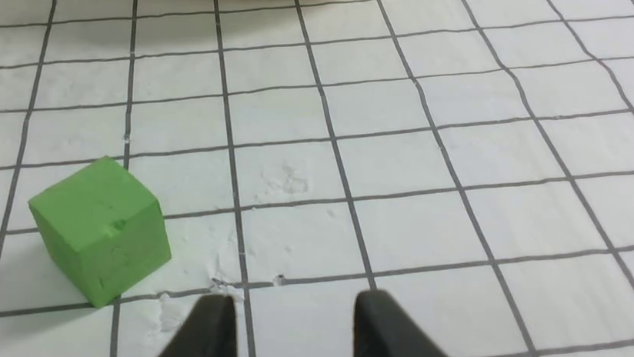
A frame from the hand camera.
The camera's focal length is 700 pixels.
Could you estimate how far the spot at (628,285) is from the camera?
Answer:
10.4 inches or so.
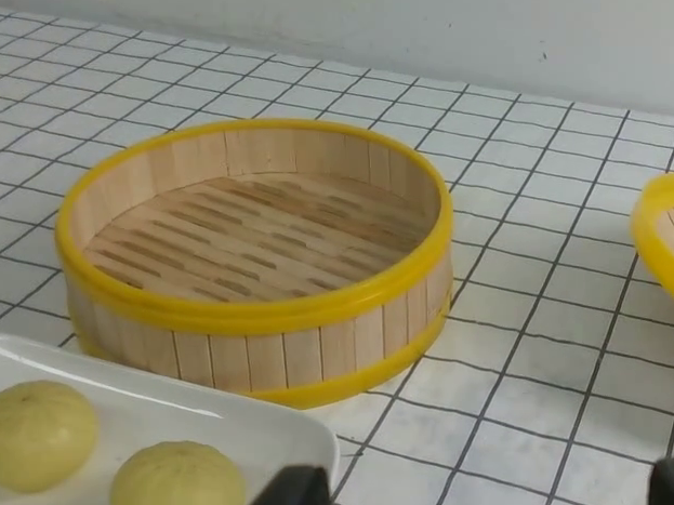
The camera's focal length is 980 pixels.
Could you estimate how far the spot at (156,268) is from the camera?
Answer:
23.1 inches or so.
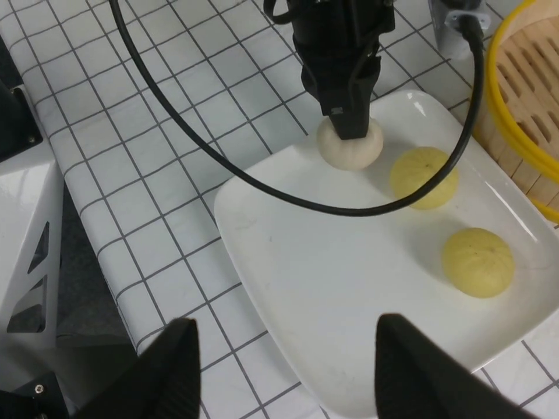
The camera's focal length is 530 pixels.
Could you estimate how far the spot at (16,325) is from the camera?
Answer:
24.1 inches or so.
